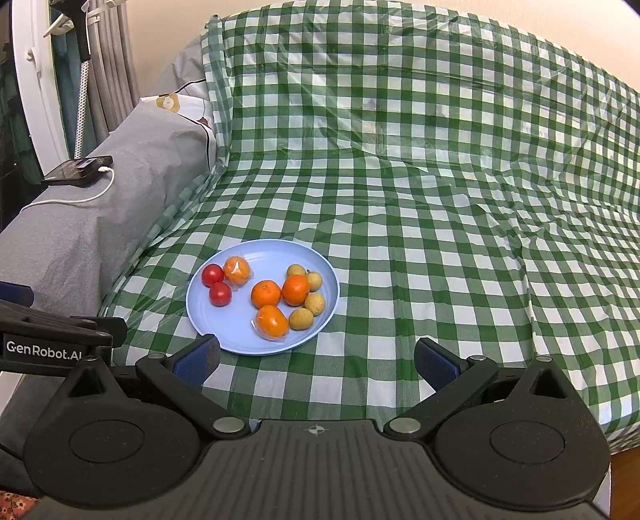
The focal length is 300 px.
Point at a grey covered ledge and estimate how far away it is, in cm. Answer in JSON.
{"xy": [80, 232], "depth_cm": 30.6}
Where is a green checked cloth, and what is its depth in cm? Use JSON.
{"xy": [420, 208], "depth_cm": 53.4}
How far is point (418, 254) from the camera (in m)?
0.447
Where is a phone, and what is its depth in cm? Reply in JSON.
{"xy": [78, 170], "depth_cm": 33.8}
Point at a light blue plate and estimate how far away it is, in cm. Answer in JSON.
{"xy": [240, 336], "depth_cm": 33.7}
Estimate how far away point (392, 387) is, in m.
0.290
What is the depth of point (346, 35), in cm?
53.6
